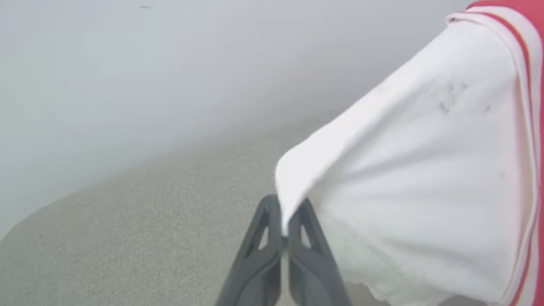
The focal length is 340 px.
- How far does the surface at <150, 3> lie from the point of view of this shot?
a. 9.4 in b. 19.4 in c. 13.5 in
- b. 19.4 in
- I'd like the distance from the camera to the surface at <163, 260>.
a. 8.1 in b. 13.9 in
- b. 13.9 in
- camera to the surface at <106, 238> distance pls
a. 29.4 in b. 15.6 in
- b. 15.6 in
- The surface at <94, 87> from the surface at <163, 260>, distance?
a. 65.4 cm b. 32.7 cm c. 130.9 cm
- b. 32.7 cm
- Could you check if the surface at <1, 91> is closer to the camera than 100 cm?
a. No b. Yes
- b. Yes
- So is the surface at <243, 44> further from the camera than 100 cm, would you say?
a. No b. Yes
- a. No
